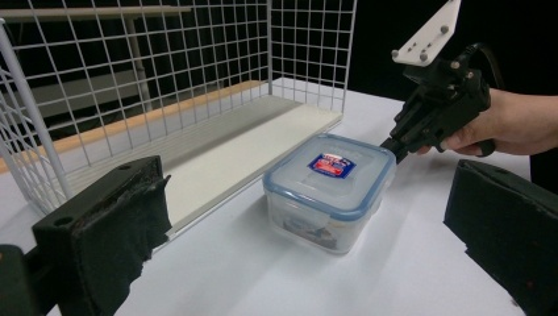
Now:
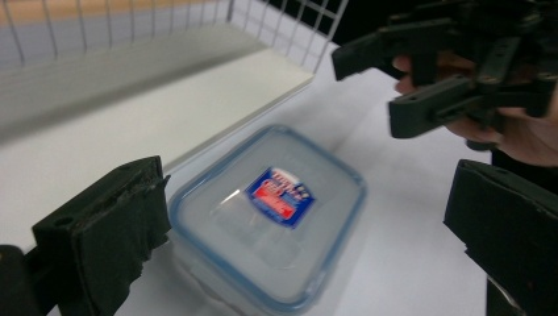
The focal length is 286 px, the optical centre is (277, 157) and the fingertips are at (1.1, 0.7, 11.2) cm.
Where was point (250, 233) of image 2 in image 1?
[317, 183]
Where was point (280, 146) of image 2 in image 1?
[325, 144]
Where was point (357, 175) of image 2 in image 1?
[383, 150]
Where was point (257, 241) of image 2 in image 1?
[322, 186]
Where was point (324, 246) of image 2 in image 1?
[368, 186]
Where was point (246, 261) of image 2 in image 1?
[317, 195]
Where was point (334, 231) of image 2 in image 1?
[374, 178]
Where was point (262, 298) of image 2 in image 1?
[330, 210]
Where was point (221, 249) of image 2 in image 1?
[300, 191]
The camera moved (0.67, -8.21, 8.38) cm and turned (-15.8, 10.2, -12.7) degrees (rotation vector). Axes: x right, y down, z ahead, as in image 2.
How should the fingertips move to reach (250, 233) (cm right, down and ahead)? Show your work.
In image 1: (317, 183)
Lens distortion: small
Without the rotation = (317, 183) rotated by (15.8, -10.2, 12.7) degrees = (268, 107)
Shift in y = 107 − 233 = -126 px
Pixels from centre = 107 − 157 = -50 px
Depth = (focal length × move down − pixels from centre × move ahead) ÷ shift = (286 × (-8.21) − (-50) × 8.38) ÷ (-126) = (-2348.06 − (-419)) ÷ (-126) = -1929.06 ÷ (-126) = 15.3 cm
Right of the camera = (x − centre x) × depth ÷ focal length = (250 − 277) × 15.3 ÷ 286 = -1.4 cm
Down from the camera = (y − centre y) × depth ÷ focal length = (233 − 157) × 15.3 ÷ 286 = 4.1 cm
Offset = (right, down, depth) − fingertips = (-1.4, 4.1, 15.3) − (1.1, 0.7, 11.2) = (-2.5, 3.4, 4.1) cm
Between the fingers? no
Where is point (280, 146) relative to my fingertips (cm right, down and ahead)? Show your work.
In image 1: (325, 144)
Lens distortion: small
Without the rotation = (325, 144) rotated by (15.8, -10.2, 12.7) degrees = (285, 69)
Shift in y = 69 − 146 = -77 px
Pixels from centre = 69 − 157 = -88 px
Depth = (focal length × move down − pixels from centre × move ahead) ÷ shift = (286 × (-8.21) − (-88) × 8.38) ÷ (-77) = (-2348.06 − (-737.44)) ÷ (-77) = -1610.62 ÷ (-77) = 20.9 cm
Right of the camera = (x − centre x) × depth ÷ focal length = (280 − 277) × 20.9 ÷ 286 = 0.2 cm
Down from the camera = (y − centre y) × depth ÷ focal length = (146 − 157) × 20.9 ÷ 286 = -0.8 cm
Offset = (right, down, depth) − fingertips = (0.2, -0.8, 20.9) − (1.1, 0.7, 11.2) = (-0.9, -1.5, 9.7) cm
Between the fingers? no
